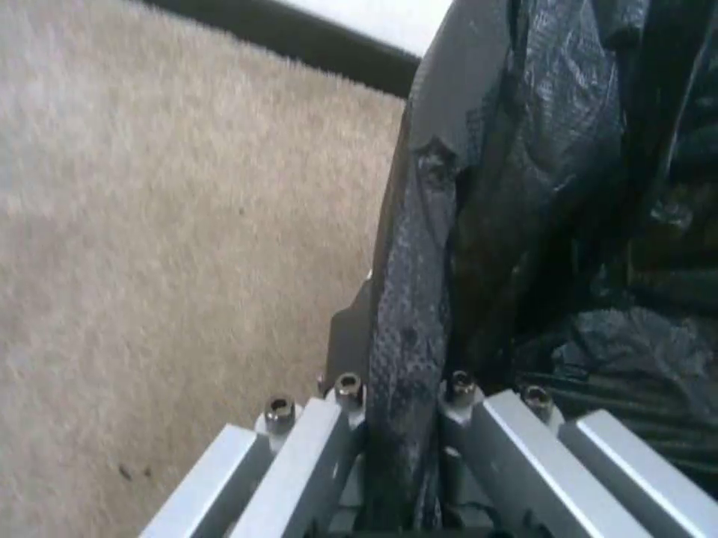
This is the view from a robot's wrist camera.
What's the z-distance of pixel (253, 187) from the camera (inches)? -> 16.2
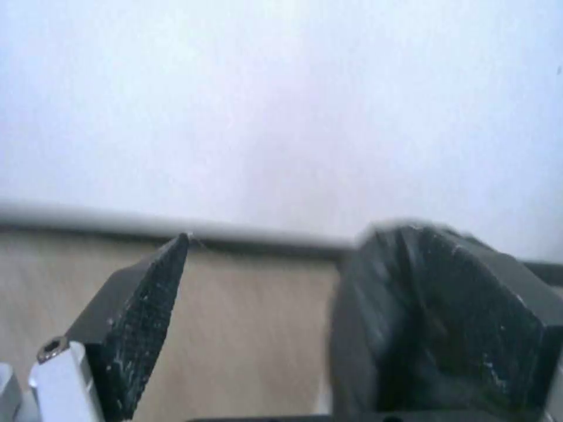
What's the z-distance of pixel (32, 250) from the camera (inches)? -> 23.0
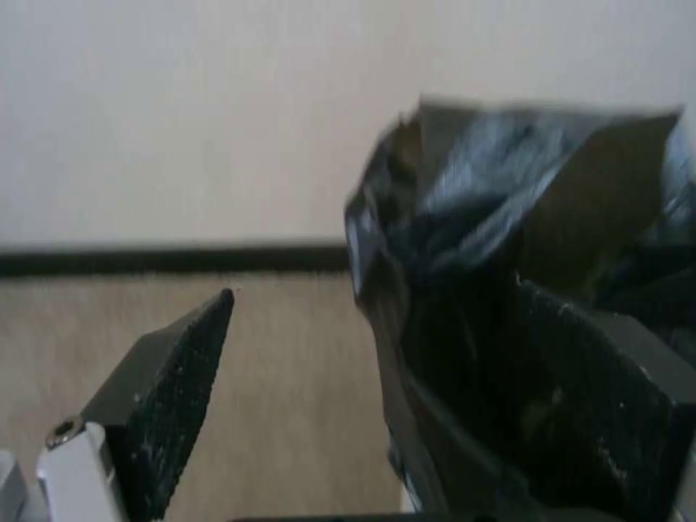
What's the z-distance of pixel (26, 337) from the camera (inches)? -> 22.5
